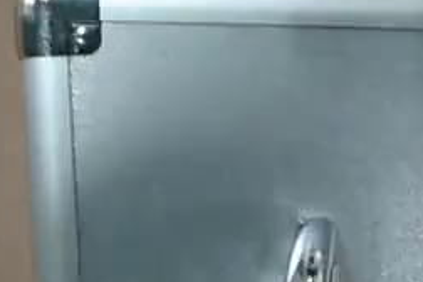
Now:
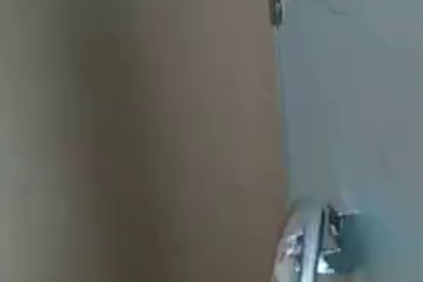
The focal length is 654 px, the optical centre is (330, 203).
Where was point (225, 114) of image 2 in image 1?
out of view
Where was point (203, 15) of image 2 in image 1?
out of view
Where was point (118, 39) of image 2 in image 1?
out of view
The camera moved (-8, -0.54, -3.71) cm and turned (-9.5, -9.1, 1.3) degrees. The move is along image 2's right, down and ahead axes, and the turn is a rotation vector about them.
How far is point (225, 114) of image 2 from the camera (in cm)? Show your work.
Same point in image 1: out of view, so can't triangulate
Depth ≈ 37.2 cm
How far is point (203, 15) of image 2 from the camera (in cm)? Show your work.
Same point in image 1: out of view, so can't triangulate
Depth ≈ 35.8 cm
